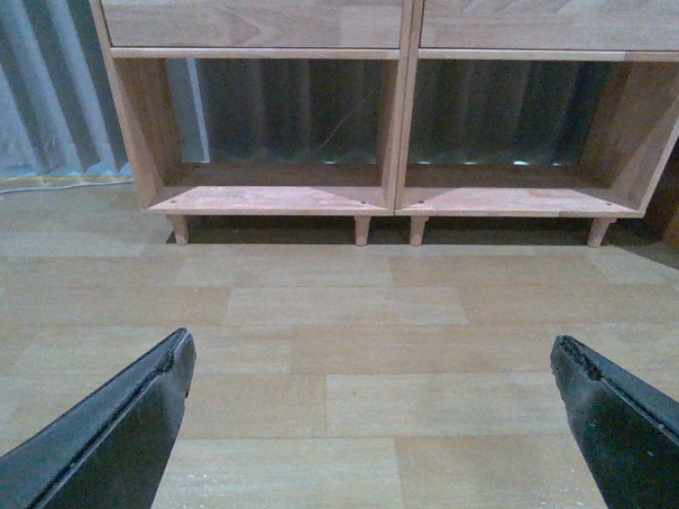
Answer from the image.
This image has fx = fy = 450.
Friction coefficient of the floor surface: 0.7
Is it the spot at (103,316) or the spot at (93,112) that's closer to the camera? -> The spot at (103,316) is nearer the lens.
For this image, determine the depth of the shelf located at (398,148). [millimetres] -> Roughly 973mm from the viewpoint.
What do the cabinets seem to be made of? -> Light-coloured wood
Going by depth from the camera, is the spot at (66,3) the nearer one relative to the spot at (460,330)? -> Nope
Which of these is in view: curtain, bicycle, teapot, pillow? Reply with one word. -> Curtain
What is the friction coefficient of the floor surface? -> The floor surface has a friction coefficient of 0.7.
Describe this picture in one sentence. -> Two low cabinets with empty open compartments stand on short legs on a pale plank floor in front of a curtain, with two dark gripper fingers in the foreground.
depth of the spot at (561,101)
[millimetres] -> 1215mm or so.
